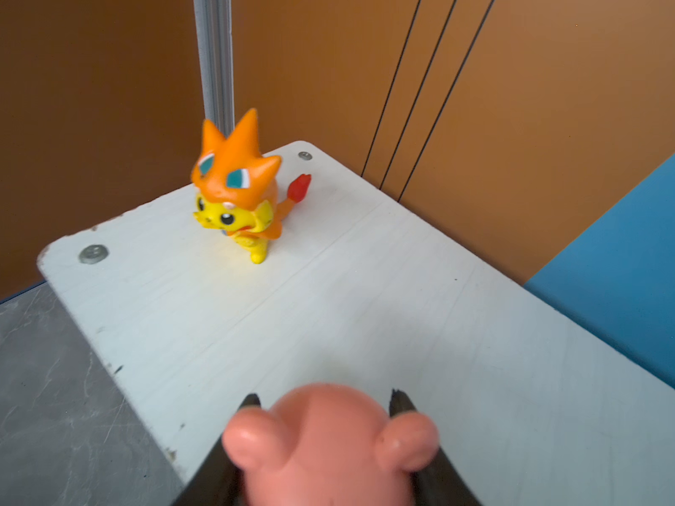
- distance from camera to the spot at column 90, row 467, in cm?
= 34.2
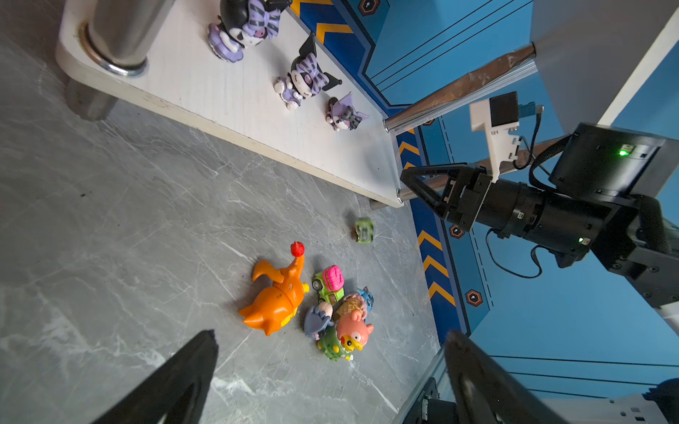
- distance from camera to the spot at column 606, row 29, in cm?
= 21.9
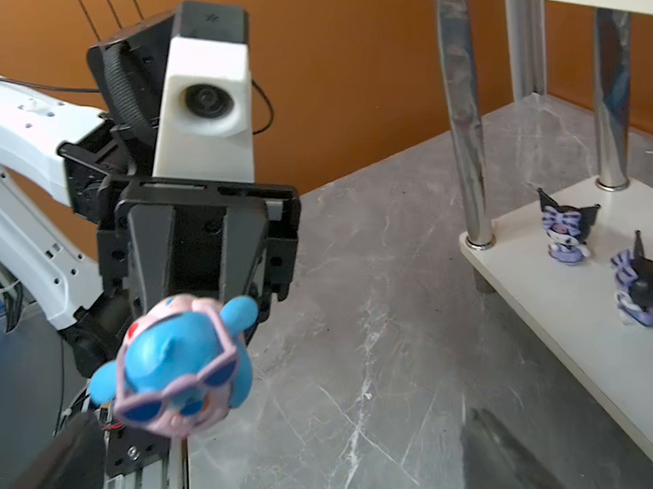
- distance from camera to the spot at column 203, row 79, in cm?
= 16.0
